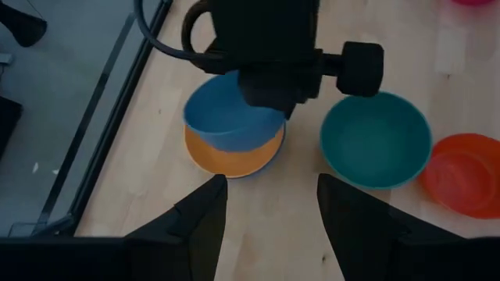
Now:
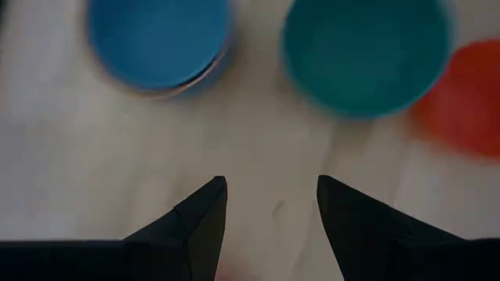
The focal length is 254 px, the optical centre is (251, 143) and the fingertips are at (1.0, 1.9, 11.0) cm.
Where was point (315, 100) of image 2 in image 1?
[345, 179]
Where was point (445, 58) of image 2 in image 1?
[429, 150]
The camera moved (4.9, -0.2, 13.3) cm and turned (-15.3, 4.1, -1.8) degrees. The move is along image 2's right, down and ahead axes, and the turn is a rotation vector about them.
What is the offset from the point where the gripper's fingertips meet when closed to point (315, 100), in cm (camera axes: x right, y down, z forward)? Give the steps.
In image 1: (345, 179)
Lens distortion: small, but the shift is too small to rely on once the turn is undone
Depth ≈ 23.9 cm
Right of the camera = (x - centre x) × depth / focal length = (315 - 251) × 23.9 / 254 = 6.0 cm
Down from the camera = (y - centre y) × depth / focal length = (100 - 143) × 23.9 / 254 = -4.0 cm
From the fingertips = (right, down, depth) - fingertips = (6.0, -4.0, 23.9) - (1.0, 1.9, 11.0) = (5.0, -5.9, 12.9) cm
Between the fingers? no
